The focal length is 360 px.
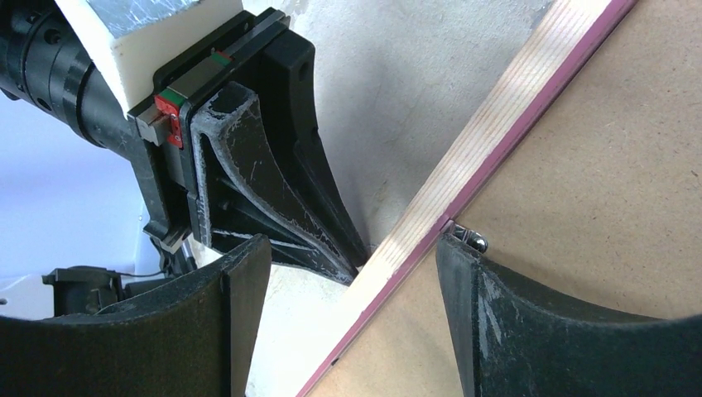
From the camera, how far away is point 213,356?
90mm

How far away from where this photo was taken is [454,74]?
0.159m

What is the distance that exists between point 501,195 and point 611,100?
0.048 metres

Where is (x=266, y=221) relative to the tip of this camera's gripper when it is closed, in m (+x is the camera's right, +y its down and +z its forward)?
(-0.041, -0.007, 0.021)

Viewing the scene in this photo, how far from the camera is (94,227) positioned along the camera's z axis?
64.8cm

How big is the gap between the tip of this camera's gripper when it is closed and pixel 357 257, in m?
0.046

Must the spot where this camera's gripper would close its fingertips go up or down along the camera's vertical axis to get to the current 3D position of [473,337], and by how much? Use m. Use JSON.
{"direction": "down", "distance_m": 0.024}

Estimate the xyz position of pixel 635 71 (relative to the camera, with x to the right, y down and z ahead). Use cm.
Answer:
(8.6, -4.1, 11.0)

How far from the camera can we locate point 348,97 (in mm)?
215

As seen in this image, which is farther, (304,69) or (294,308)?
(294,308)

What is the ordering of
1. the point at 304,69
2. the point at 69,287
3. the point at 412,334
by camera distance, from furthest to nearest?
the point at 69,287, the point at 412,334, the point at 304,69

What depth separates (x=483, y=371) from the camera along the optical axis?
0.096 metres

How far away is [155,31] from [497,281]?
0.115 meters

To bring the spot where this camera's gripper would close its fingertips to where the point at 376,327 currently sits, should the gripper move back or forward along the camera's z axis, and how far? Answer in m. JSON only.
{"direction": "forward", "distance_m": 0.041}

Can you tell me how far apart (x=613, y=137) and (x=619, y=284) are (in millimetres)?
47

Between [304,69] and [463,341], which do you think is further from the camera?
[304,69]

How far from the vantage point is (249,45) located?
125 mm

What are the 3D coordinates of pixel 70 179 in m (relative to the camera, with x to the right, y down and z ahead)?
(-0.466, -0.040, 0.576)

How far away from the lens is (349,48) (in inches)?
8.41

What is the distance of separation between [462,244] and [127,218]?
72.2 centimetres

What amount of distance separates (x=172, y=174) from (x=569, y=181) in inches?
5.77

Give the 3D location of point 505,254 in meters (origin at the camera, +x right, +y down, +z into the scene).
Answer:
(0.058, 0.019, 0.141)

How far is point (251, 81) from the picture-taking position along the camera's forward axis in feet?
0.433

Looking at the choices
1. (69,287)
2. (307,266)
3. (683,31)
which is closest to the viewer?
(683,31)

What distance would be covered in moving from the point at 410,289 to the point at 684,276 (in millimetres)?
101

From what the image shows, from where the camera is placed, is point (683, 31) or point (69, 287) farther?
point (69, 287)

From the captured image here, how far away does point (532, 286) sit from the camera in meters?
0.090
